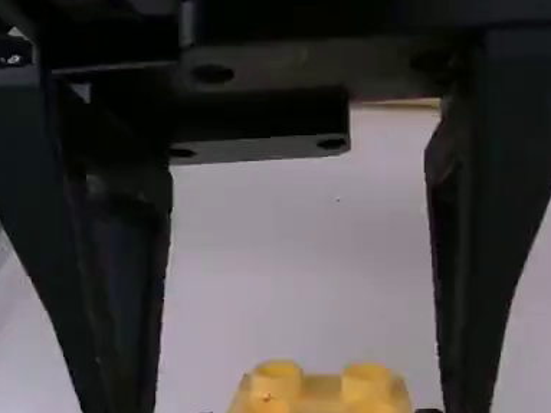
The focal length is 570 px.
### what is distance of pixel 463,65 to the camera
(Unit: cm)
10

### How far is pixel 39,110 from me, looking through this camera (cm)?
10

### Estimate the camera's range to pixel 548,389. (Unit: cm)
27

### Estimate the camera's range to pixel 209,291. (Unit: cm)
36

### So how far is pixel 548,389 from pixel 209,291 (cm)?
20

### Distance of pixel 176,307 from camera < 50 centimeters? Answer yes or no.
Yes

